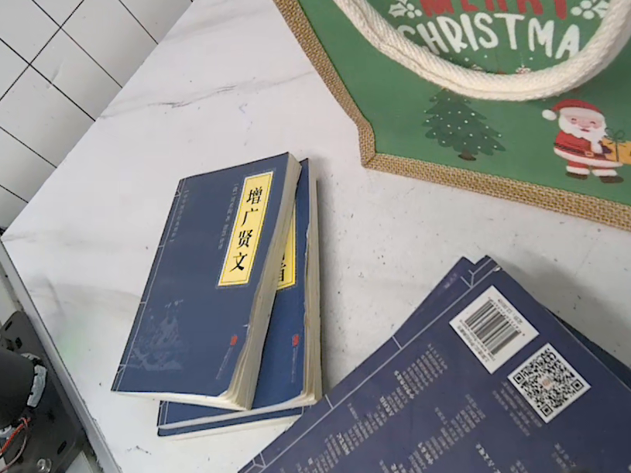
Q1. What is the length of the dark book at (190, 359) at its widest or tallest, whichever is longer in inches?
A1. 7.2

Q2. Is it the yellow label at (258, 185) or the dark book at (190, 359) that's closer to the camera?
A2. dark book

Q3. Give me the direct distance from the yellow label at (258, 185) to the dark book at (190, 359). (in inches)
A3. 5.4

